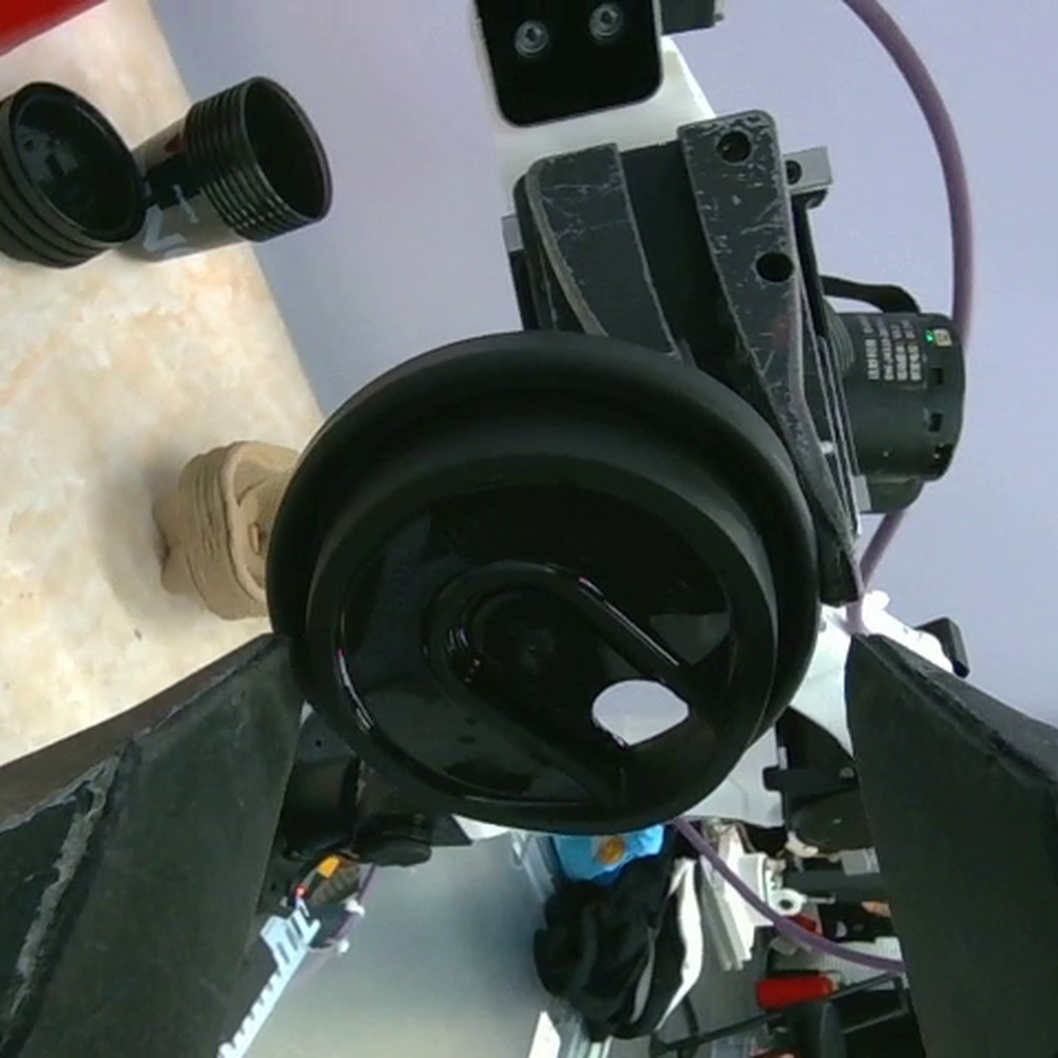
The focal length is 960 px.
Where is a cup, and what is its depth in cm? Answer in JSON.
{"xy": [239, 175], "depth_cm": 56.1}
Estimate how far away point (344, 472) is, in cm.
13.6
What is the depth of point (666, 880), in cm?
100.6
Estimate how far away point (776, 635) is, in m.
0.14
